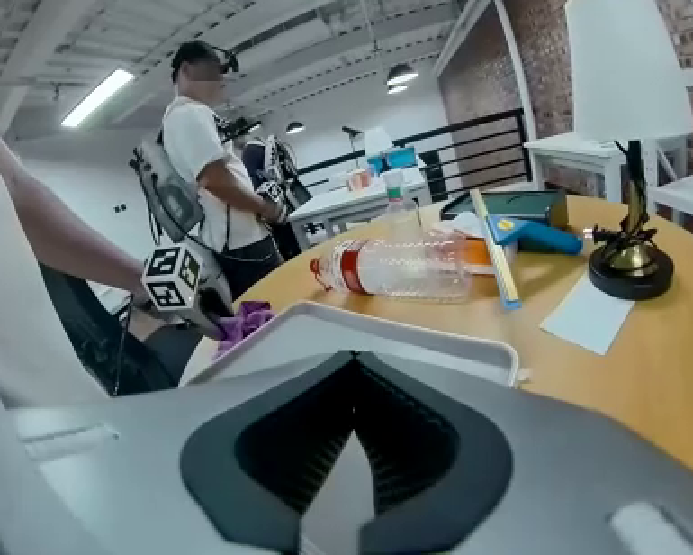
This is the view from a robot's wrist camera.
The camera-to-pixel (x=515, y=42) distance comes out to 1.88 meters.
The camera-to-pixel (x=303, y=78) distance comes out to 3.89 meters.
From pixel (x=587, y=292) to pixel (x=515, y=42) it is 3.25 meters.
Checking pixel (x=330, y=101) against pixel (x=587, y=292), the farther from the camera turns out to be pixel (x=330, y=101).
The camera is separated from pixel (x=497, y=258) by 0.36 meters.
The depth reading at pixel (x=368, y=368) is 0.10 meters.
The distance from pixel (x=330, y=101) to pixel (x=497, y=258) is 4.93 meters.
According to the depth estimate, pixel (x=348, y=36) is 2.99 meters from the camera.
